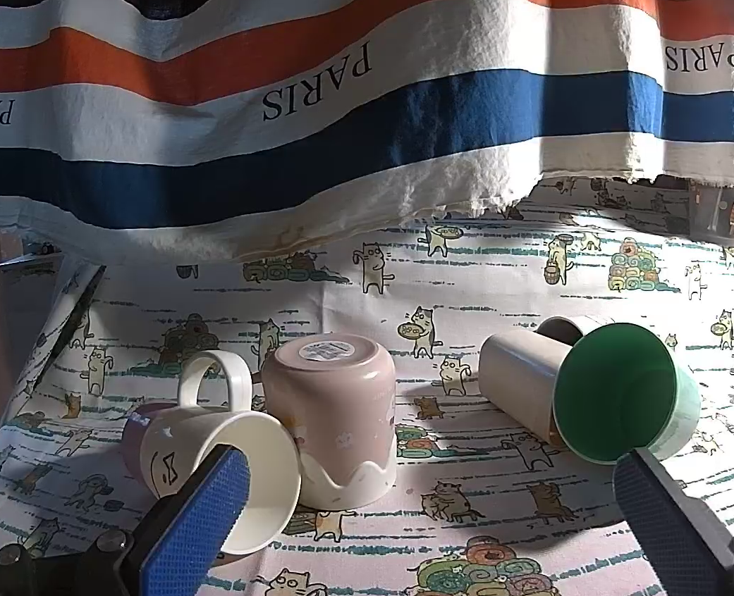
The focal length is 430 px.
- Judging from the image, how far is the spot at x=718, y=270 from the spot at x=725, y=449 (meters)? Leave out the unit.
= 0.278
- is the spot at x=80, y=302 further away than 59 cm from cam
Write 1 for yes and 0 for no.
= 0
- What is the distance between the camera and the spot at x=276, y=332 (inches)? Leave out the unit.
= 17.0
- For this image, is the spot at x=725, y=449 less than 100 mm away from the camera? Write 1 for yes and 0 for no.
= 0
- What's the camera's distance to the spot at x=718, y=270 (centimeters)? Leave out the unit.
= 41.1
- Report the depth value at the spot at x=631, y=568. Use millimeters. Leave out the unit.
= 164
